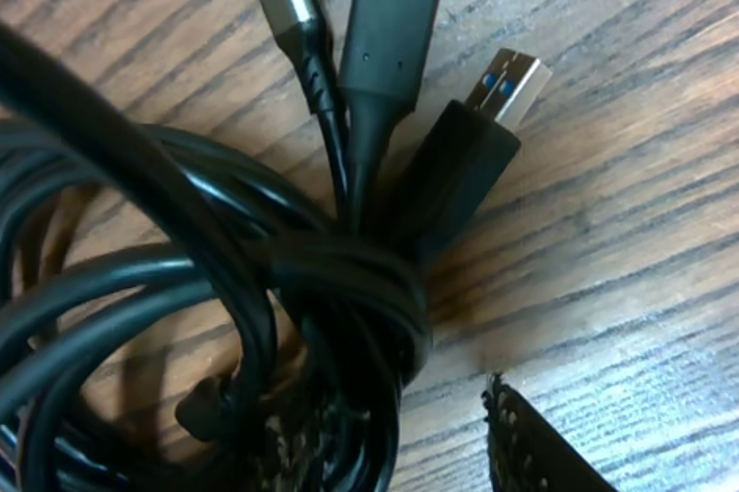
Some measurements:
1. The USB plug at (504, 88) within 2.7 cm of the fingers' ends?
Nope.
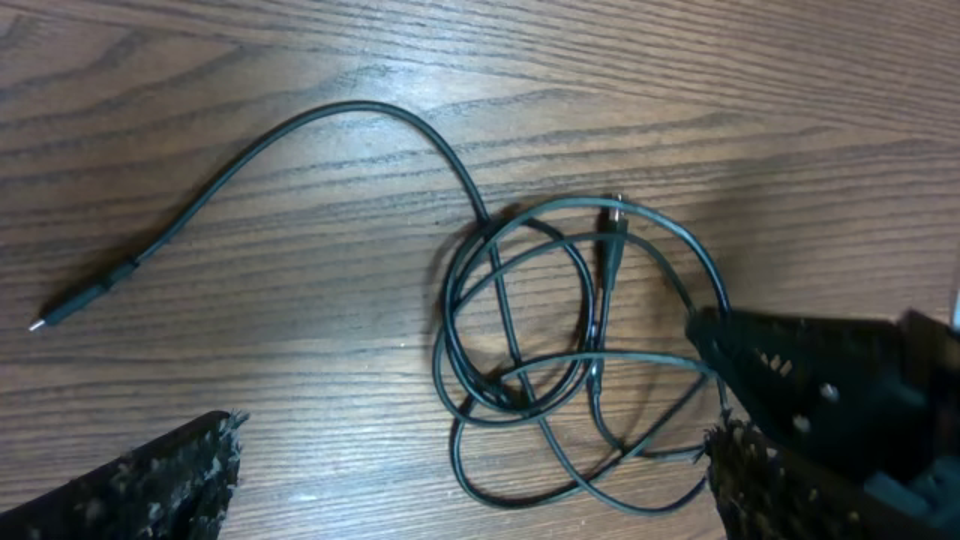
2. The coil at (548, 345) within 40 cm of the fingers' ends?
Yep.
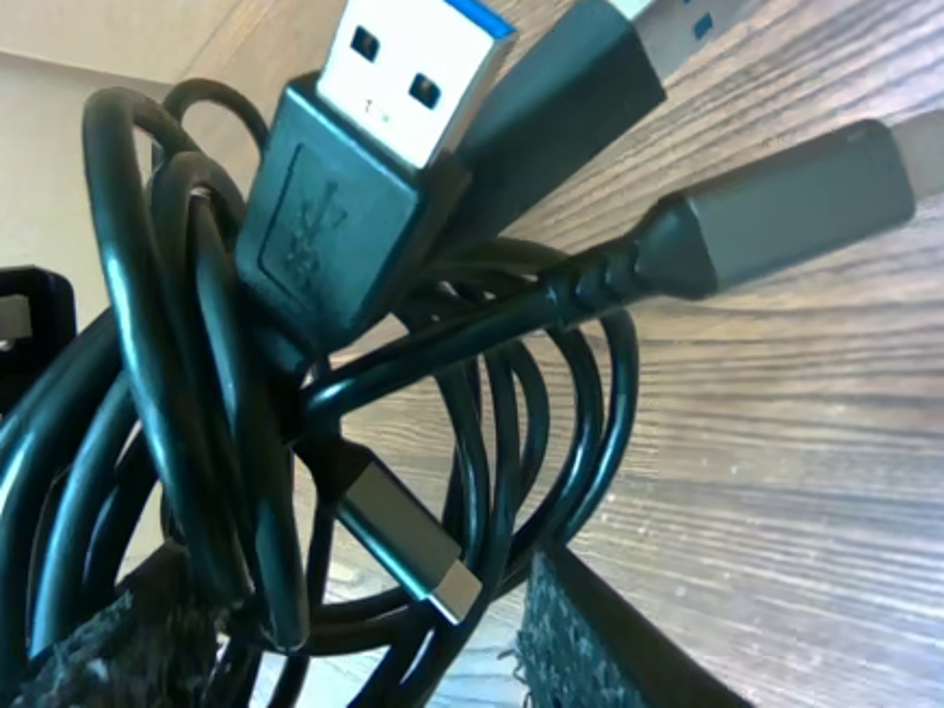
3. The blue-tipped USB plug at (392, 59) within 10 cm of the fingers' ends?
Yep.
